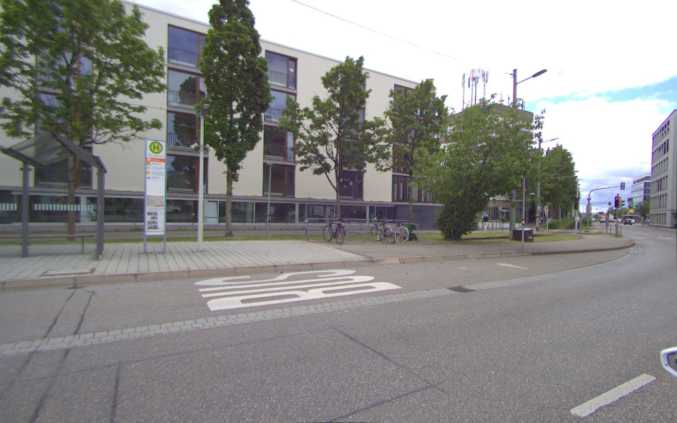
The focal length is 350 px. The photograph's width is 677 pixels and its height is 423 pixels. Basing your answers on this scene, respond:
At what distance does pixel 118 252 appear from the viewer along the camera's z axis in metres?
9.29

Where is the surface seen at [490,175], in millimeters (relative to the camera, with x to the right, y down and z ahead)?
(6413, -1587, 14881)

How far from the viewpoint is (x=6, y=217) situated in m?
17.9

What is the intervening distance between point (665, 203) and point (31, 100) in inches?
3477

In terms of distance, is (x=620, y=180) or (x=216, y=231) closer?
(x=216, y=231)

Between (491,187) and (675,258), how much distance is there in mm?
7554

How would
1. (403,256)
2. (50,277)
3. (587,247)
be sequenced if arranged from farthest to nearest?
(587,247) > (403,256) > (50,277)

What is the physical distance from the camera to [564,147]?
53407 millimetres

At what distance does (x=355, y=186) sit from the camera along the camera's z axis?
32651 mm

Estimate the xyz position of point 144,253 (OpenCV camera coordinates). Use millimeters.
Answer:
(-5216, 1018, 9228)

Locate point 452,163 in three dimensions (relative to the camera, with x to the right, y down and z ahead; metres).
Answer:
(4.77, -2.05, 14.78)

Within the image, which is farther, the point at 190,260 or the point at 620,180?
the point at 620,180

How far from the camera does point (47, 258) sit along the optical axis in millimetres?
8047

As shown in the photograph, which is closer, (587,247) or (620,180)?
(587,247)

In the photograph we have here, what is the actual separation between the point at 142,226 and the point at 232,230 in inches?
453

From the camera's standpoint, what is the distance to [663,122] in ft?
225

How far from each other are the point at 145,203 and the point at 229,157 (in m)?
8.31

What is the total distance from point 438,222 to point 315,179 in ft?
43.3

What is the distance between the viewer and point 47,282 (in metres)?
6.34

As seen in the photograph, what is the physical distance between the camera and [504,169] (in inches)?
568

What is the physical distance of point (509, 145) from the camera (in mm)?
15709

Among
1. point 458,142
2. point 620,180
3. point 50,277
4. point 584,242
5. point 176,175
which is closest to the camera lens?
point 50,277

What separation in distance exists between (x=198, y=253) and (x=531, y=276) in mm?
8936
